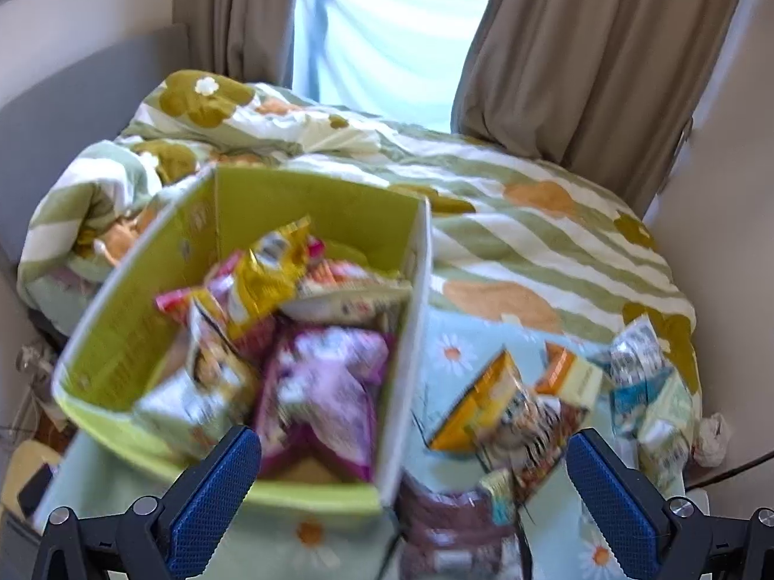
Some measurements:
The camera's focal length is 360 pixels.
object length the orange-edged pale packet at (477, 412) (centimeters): 10.1
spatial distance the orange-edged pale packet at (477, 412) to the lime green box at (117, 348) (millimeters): 321
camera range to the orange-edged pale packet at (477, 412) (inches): 12.0
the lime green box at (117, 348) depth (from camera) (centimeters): 23.0
